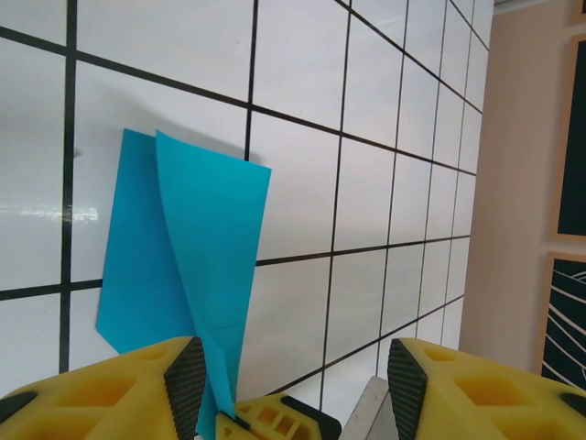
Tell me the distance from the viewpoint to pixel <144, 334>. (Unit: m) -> Maybe 0.187 metres.
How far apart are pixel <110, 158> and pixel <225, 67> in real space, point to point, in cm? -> 8.6 centimetres
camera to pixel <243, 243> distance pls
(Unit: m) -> 0.228 metres from the camera.
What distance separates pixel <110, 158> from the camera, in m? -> It's about 0.166 metres away.
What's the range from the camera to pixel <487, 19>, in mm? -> The camera is 557 millimetres from pixel <487, 19>.
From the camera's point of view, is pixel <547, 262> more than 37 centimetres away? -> Yes.
